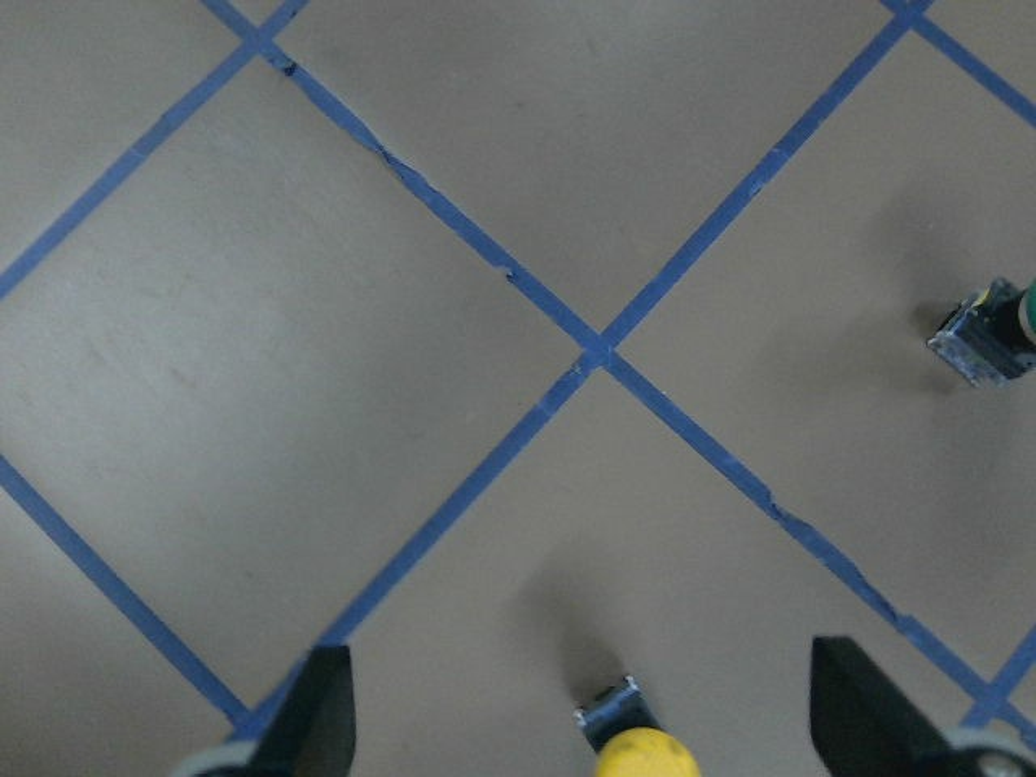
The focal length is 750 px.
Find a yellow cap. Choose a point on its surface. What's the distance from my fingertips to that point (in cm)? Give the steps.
Where the fingertips would meet: pixel (577, 665), depth ≈ 16.0 cm
Yellow cap: pixel (638, 751), depth ≈ 31.1 cm
Forward = object depth - fingertip depth = 31.1 - 16.0 = 15.1 cm
Right of the fingertips ≈ 3.6 cm
Down from the fingertips ≈ 9.3 cm
Distance = sqrt(forward^2 + right^2 + down^2) = sqrt(15.1^2 + 3.6^2 + 9.3^2) = 18.1 cm
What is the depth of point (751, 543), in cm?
35.4
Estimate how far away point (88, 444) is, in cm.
36.6
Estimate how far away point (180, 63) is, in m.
0.390
